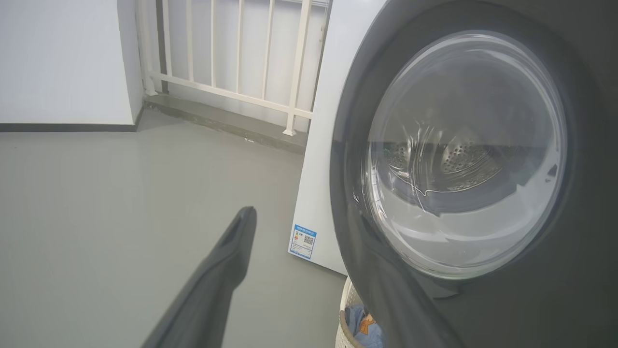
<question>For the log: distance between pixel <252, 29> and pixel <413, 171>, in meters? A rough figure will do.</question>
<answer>1.31</answer>
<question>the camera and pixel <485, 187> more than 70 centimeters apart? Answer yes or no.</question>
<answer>No</answer>
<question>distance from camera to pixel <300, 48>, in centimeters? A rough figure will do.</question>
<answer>130</answer>
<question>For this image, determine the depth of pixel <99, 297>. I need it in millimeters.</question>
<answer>533</answer>
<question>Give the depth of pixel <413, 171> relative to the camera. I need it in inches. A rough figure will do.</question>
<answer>21</answer>
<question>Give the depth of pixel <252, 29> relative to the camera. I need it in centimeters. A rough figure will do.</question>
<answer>135</answer>
